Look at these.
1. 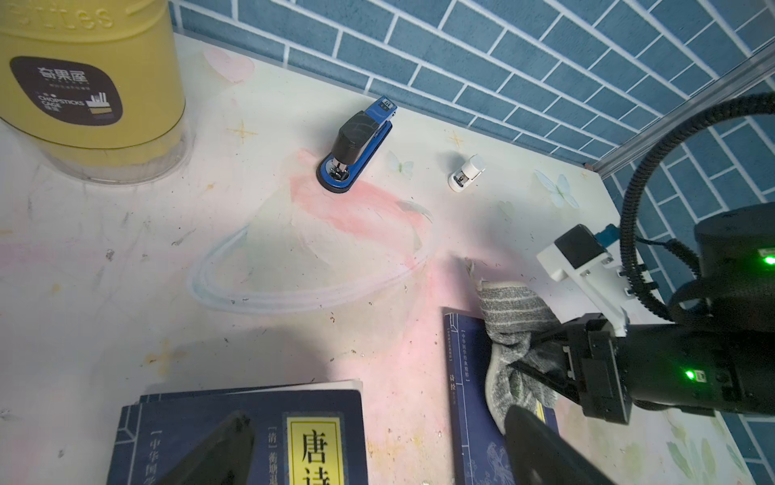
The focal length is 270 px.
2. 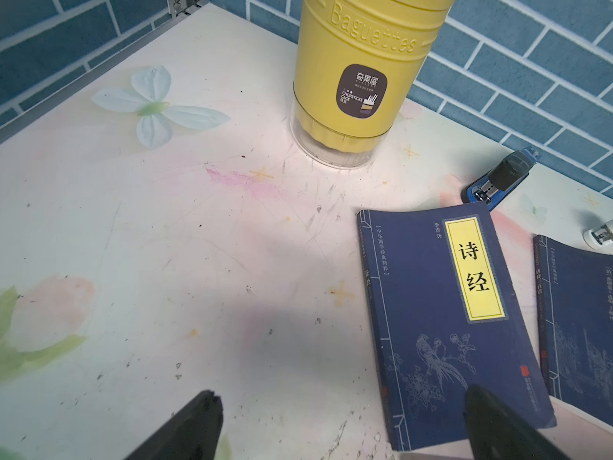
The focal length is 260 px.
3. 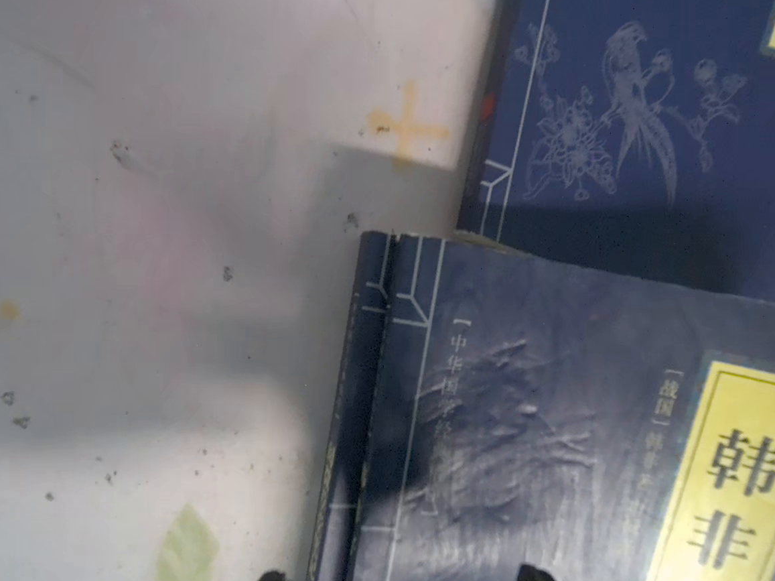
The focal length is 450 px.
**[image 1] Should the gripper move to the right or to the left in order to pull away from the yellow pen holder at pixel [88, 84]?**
Right

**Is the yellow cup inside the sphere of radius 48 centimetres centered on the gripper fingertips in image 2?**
Yep

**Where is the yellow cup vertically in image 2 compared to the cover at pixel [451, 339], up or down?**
Up

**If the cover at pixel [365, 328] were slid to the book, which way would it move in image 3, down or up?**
Up

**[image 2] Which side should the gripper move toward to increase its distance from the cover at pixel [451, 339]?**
Left

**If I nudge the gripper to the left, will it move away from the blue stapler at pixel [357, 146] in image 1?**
Nope

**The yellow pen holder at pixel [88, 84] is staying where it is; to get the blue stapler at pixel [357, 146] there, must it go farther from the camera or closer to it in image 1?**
Closer

